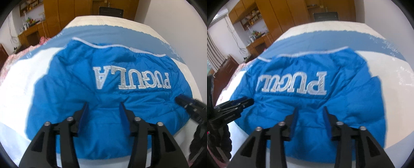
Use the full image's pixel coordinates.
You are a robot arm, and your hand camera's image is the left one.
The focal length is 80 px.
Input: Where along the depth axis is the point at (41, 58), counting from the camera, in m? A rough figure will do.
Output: About 0.22 metres
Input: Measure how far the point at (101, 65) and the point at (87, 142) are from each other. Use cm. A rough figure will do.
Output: About 15 centimetres
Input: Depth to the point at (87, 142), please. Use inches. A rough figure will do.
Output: About 4 inches
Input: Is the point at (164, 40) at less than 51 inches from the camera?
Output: Yes
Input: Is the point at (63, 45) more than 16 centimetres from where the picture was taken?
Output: Yes
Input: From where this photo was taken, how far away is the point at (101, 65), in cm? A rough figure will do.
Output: About 16 centimetres
